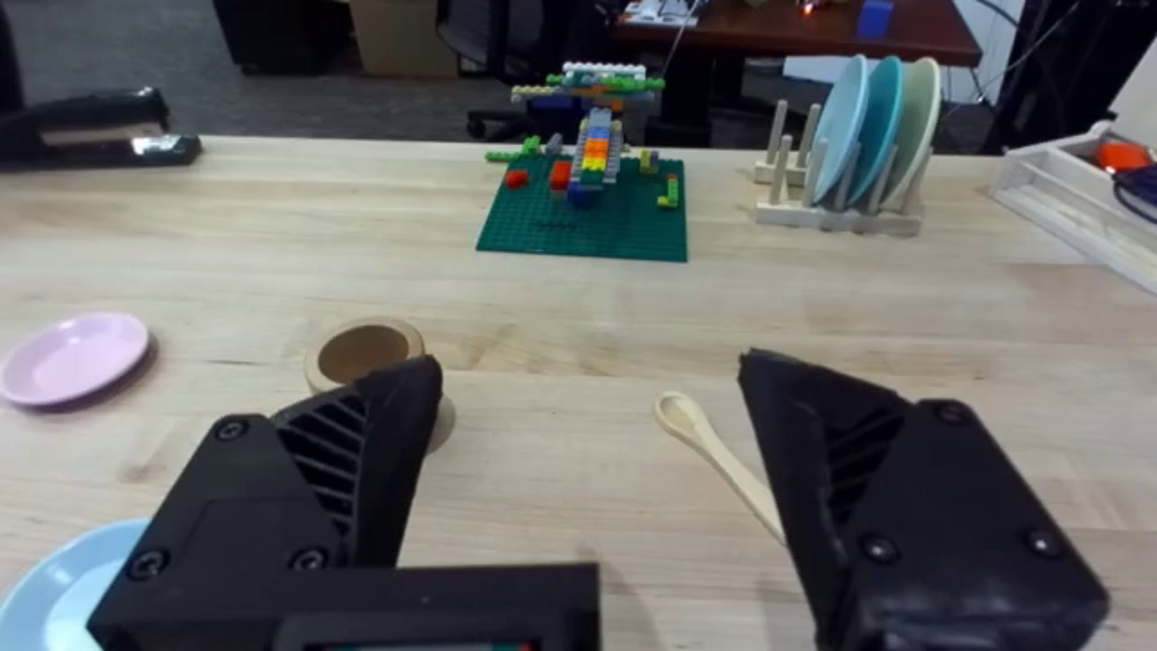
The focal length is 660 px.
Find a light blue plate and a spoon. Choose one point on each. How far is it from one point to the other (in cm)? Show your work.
Light blue plate: pixel (886, 82), depth ≈ 48.2 cm
Spoon: pixel (680, 416), depth ≈ 37.4 cm
Gap in the image plane ≈ 28.2 cm
Depth gap = 48.2 - 37.4 = 10.8 cm
Distance = √(gap in the image plane² + depth gap²) = √(28.2² + 10.8²) = 30.2 cm
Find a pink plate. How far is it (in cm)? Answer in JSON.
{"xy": [69, 360], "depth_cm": 40.3}
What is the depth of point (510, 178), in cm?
57.0
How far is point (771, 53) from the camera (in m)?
1.250
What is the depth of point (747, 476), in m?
0.341
